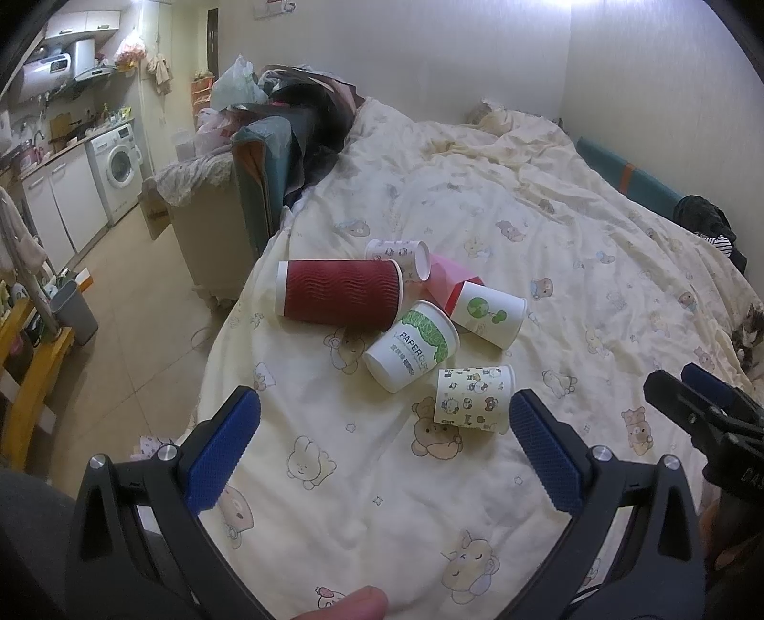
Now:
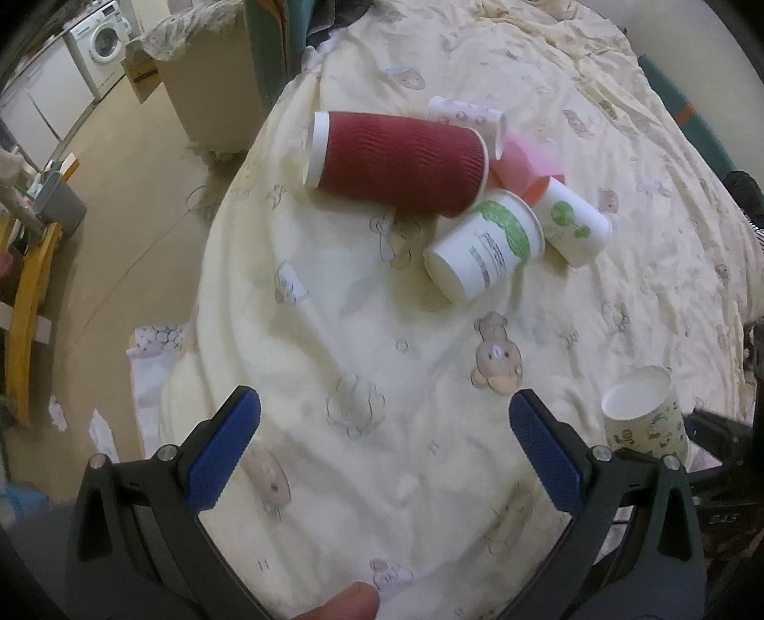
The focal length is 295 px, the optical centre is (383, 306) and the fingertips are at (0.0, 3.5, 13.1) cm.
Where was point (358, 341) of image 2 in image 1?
[313, 418]
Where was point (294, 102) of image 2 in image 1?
[271, 254]
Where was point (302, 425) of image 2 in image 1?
[267, 474]
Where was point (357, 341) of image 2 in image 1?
[313, 418]
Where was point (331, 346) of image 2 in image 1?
[291, 420]
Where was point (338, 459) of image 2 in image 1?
[294, 501]
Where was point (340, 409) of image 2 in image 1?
[297, 465]
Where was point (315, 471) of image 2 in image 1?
[274, 509]
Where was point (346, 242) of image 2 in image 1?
[306, 353]
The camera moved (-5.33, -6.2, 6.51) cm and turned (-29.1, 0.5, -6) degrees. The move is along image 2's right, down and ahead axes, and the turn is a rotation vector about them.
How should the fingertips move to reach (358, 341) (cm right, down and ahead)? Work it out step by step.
In image 1: (313, 418)
Lens distortion: too large to triangulate
Depth ≈ 20.9 cm
Right of the camera = (x - centre x) * depth / focal length = (358 - 383) * 20.9 / 295 = -1.8 cm
Down from the camera = (y - centre y) * depth / focal length = (341 - 306) * 20.9 / 295 = 2.5 cm
From the fingertips = (right, down, depth) - fingertips = (-1.8, 2.5, 20.9) - (0.0, 3.5, 13.1) = (-1.8, -1.0, 7.8) cm
Between the fingers? no
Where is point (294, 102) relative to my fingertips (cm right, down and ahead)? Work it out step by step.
In image 1: (271, 254)
Lens distortion: too large to triangulate
Depth ≈ 22.9 cm
Right of the camera ≈ -8.7 cm
Down from the camera ≈ -20.0 cm
From the fingertips = (right, down, depth) - fingertips = (-8.7, -20.0, 22.9) - (0.0, 3.5, 13.1) = (-8.7, -23.5, 9.8) cm
Between the fingers? no
